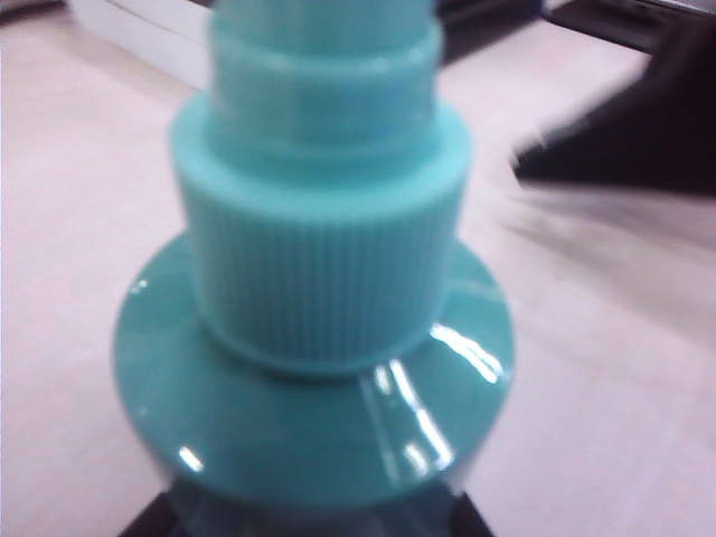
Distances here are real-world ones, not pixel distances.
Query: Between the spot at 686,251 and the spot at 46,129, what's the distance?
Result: 29 cm
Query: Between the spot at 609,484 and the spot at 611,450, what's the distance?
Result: 1 cm
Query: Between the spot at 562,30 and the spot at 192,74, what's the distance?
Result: 29 cm
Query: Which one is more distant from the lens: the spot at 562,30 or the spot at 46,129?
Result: the spot at 562,30
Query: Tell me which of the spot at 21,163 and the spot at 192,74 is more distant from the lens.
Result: the spot at 192,74
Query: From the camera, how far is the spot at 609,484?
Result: 14 cm
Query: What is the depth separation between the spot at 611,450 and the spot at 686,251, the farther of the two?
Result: 7 cm
